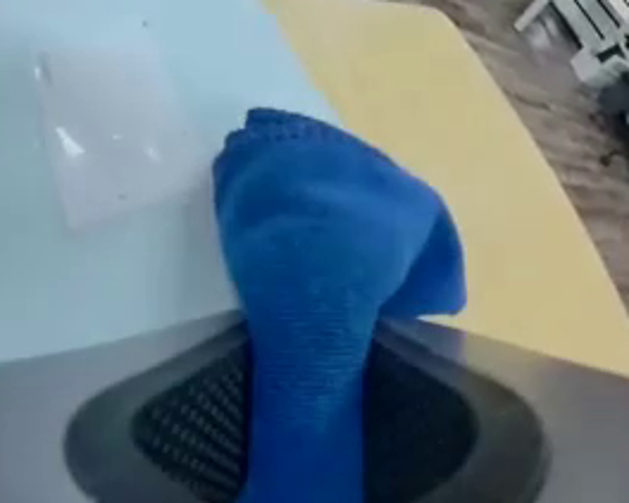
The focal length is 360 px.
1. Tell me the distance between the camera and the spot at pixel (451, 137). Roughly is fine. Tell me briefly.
28 cm or so.
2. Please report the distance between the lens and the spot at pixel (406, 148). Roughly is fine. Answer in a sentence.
The depth is 26 cm.
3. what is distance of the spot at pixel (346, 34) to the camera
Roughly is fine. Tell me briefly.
Roughly 28 cm.
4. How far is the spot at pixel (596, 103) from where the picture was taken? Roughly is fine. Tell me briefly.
Roughly 208 cm.
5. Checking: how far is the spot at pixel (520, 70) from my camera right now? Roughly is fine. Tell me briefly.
Somewhere near 181 cm.
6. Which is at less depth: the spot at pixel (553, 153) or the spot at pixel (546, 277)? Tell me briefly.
The spot at pixel (546, 277), I think.
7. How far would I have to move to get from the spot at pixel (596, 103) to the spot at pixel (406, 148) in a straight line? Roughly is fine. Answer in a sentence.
It comes to 287 cm.
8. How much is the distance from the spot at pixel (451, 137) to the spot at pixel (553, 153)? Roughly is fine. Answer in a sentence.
The distance is about 179 cm.
